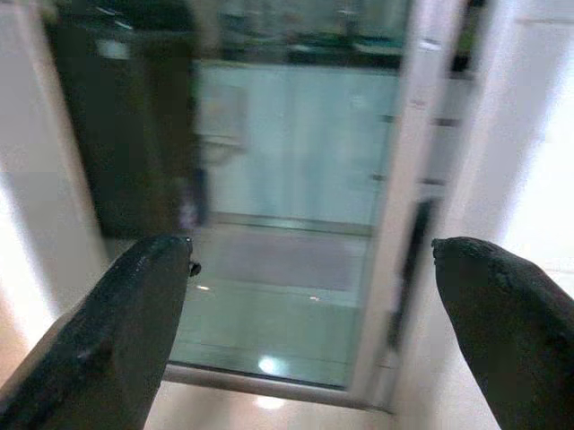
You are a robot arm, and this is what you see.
How far does the camera sit from the point at x=534, y=159? Answer in centimetres. Use a full sentence.
In camera coordinates, the point at x=534, y=159 has a depth of 43.6 cm.

At what distance from the camera does the point at x=535, y=232 appear? Answer in centimetres. Use a full sentence.
The camera is separated from the point at x=535, y=232 by 42.2 cm.

Tell me the distance from the viewpoint to the point at x=550, y=160. Answer in centimetres. Tell me briefly.
The depth of the point at x=550, y=160 is 40.7 cm.

Does the point at x=330, y=414 or the point at x=560, y=382 sit farther from the camera? Use a full sentence.
Between the point at x=330, y=414 and the point at x=560, y=382, the object deeper in the scene is the point at x=330, y=414.

Checking: how far is the point at x=296, y=380 from my camera right now? Answer in centimetres. Use a full sentence.
The camera's distance to the point at x=296, y=380 comes out to 89.9 cm.

Report the depth value at the point at x=169, y=306. Answer in centimetres. Use a full sentence.
From the viewpoint of this photo, the point at x=169, y=306 is 8.6 cm away.

